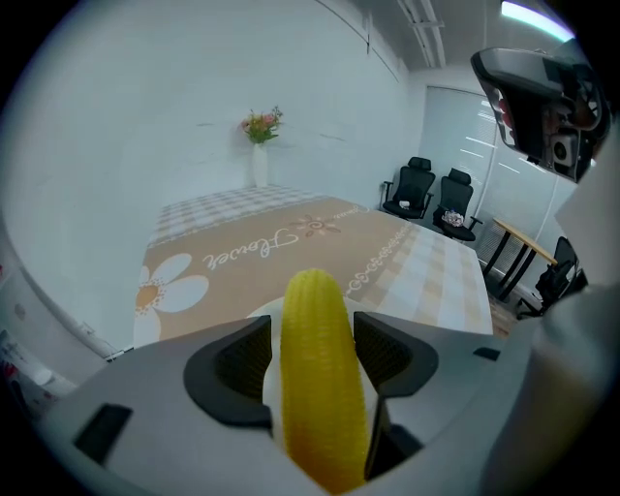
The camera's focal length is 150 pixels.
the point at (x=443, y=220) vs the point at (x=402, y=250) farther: point at (x=443, y=220)
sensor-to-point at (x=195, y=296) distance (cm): 14.5
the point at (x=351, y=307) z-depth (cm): 14.4
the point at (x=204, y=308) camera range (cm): 13.5
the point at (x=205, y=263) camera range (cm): 19.9
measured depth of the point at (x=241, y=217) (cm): 35.4
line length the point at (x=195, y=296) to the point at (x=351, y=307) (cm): 18.2
